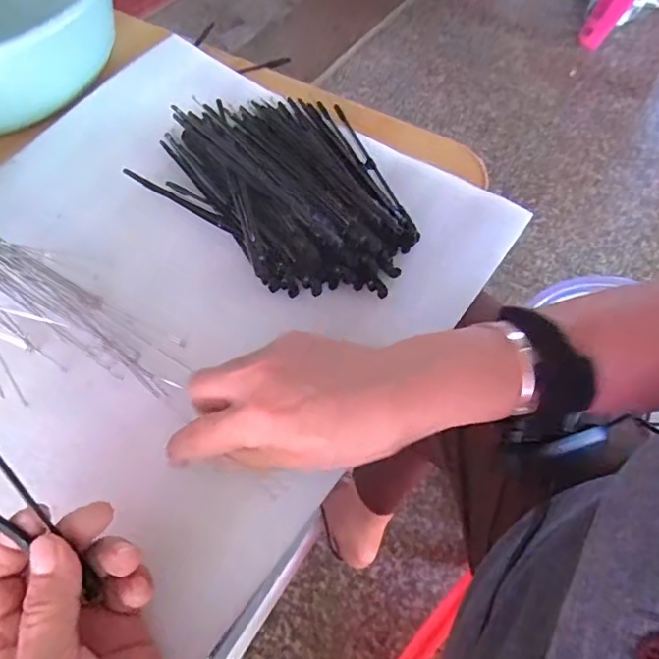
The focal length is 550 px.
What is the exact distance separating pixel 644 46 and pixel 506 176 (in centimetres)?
75.2

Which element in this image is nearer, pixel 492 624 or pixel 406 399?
pixel 406 399

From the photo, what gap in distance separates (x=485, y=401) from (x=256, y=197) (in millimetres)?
216

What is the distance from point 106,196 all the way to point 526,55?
1.827 m

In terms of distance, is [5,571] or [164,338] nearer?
[5,571]

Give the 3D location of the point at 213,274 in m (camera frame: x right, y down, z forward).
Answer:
(-0.082, -0.039, 0.387)

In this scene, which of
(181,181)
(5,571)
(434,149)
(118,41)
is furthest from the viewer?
(118,41)

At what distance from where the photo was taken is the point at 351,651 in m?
0.910

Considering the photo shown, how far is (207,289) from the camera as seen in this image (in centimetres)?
38.3

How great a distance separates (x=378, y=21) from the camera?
228.8 cm

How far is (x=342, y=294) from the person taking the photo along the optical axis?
1.234ft

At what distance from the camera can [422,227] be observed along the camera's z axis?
1.286 feet

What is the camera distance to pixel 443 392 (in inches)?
11.03

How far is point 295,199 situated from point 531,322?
0.594 feet

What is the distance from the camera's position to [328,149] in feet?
1.421

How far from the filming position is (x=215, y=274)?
387mm

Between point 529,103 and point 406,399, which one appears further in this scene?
point 529,103

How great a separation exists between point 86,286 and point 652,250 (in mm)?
1327

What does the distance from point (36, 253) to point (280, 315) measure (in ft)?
0.590

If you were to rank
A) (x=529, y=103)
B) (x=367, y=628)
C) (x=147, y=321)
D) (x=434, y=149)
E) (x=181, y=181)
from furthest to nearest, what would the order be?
1. (x=529, y=103)
2. (x=367, y=628)
3. (x=434, y=149)
4. (x=181, y=181)
5. (x=147, y=321)

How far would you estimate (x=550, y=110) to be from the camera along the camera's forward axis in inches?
63.52

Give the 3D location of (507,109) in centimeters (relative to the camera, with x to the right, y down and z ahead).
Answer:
(51.8, -64.2, 158.4)

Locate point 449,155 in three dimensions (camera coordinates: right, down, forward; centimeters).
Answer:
(10.3, -15.0, 46.9)
